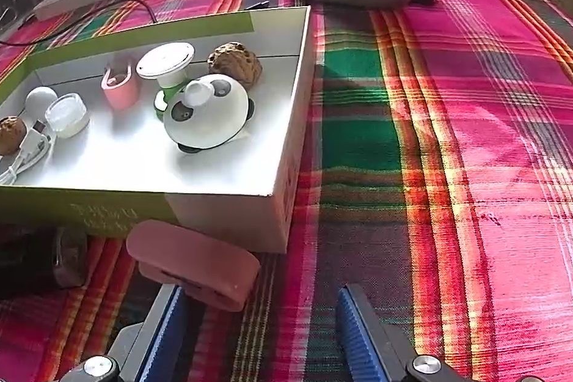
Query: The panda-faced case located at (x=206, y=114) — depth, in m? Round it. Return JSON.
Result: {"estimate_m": 0.18}
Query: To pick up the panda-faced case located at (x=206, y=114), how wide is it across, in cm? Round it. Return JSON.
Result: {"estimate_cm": 4}
